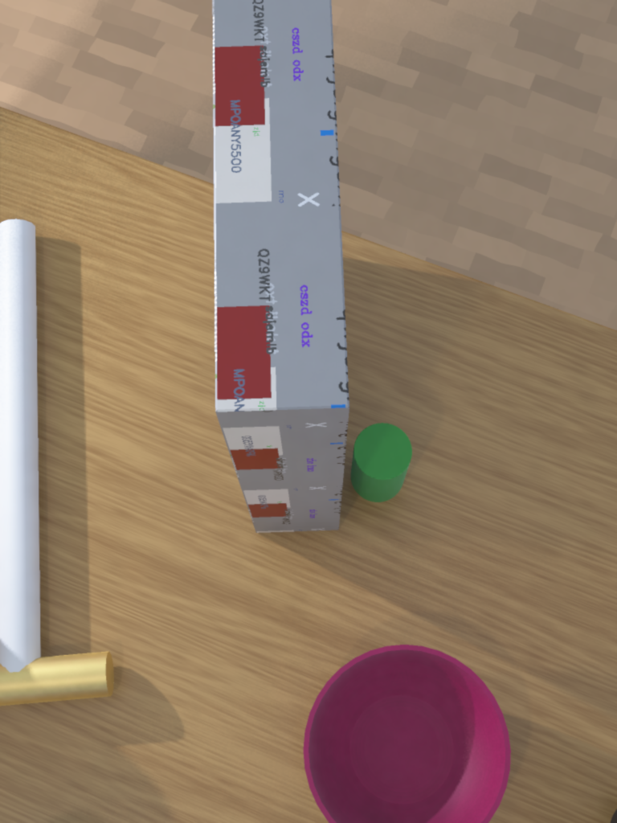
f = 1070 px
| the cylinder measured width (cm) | 3.3 |
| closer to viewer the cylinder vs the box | box |
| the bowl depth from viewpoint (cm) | 65.2 |
